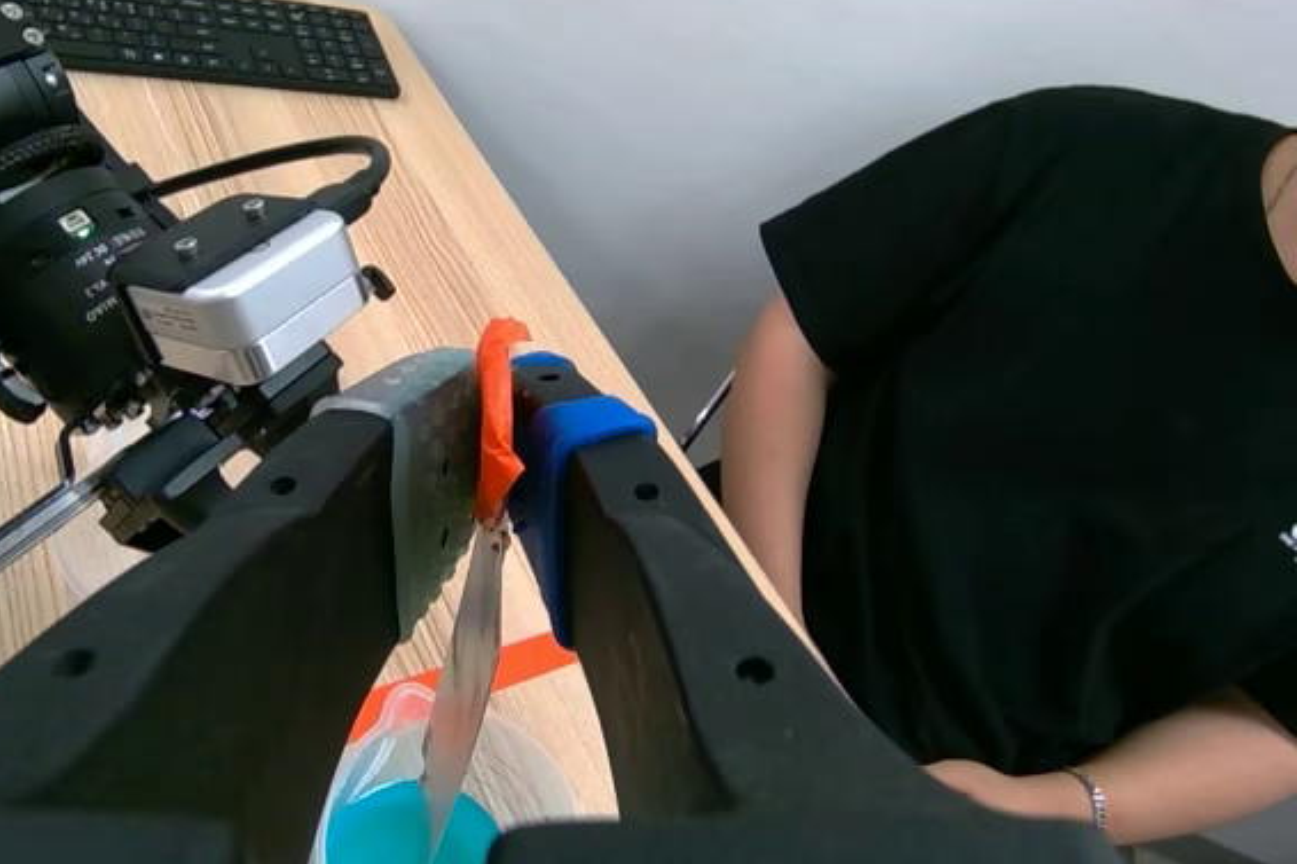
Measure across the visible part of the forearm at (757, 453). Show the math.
Real size: about 7.3 cm
Endpoints: (724, 450), (813, 460)
Size in the image = sqrt((813 - 724)^2 + (460 - 450)^2) = 90 px
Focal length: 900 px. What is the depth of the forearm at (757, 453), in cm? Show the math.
Distance from the camera = focal length * real size / size in the image = 900 * 7.3 / 90 = 73.0 cm
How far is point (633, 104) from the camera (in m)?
0.89
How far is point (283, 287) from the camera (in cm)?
20.2
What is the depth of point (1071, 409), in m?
0.61
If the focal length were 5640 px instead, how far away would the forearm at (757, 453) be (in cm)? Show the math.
Distance from the camera = focal length * real size / size in the image = 5640 * 7.3 / 90 = 457.5 cm
